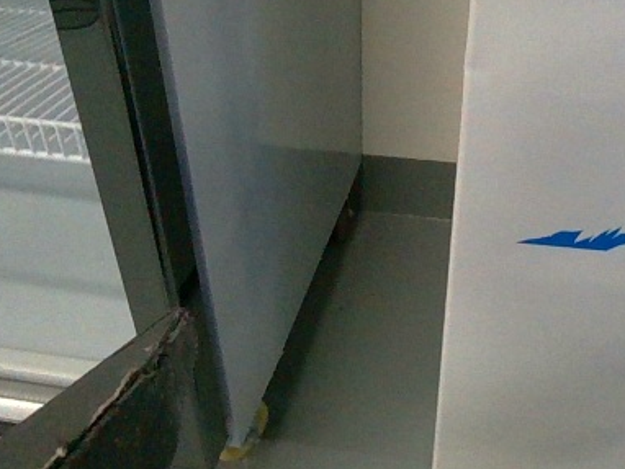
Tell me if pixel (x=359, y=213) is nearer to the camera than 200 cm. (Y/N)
Y
